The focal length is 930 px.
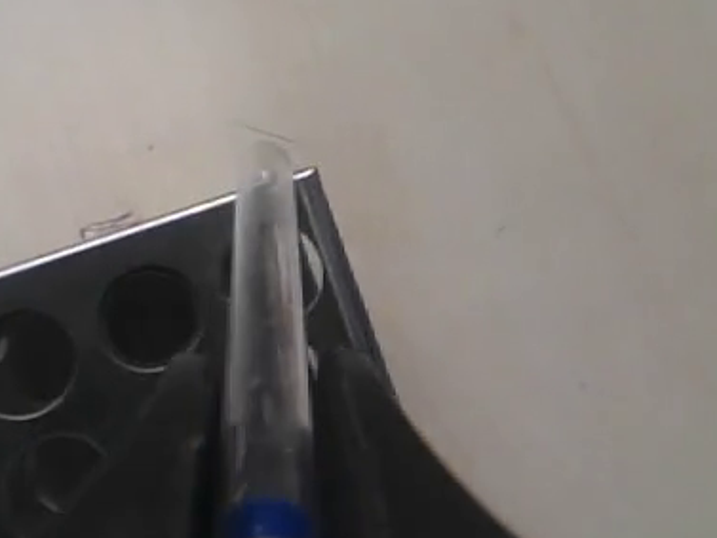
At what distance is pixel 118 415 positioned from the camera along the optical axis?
185mm

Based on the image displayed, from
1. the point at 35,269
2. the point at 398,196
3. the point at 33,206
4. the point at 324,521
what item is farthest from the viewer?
the point at 398,196

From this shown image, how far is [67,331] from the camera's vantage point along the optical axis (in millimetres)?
186

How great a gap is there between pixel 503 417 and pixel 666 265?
0.071 m

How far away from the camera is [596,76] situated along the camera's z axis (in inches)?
12.00

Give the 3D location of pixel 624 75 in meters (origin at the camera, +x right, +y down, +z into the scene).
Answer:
(0.085, -0.063, 0.307)

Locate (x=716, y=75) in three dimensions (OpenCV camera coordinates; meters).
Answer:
(0.115, -0.063, 0.312)

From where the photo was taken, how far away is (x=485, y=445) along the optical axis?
11.31 inches

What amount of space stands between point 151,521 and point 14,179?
0.689ft

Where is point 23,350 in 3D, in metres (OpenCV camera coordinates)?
(-0.067, 0.017, 0.187)

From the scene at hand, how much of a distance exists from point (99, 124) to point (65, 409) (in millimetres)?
116

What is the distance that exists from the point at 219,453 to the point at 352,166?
19.4 centimetres

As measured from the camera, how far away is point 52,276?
0.606 feet

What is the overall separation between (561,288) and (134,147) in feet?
0.450

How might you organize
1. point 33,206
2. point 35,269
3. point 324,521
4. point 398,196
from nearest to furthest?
point 324,521 < point 35,269 < point 33,206 < point 398,196

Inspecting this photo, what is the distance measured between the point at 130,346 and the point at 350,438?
10.5 cm

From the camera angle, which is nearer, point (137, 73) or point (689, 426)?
point (137, 73)

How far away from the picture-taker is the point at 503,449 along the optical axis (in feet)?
0.945

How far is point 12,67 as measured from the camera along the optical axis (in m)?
0.270

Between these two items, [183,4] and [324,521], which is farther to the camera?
[183,4]

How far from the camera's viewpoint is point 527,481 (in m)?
0.288

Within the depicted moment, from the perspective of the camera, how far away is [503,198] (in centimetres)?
29.5

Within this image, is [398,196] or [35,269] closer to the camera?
[35,269]
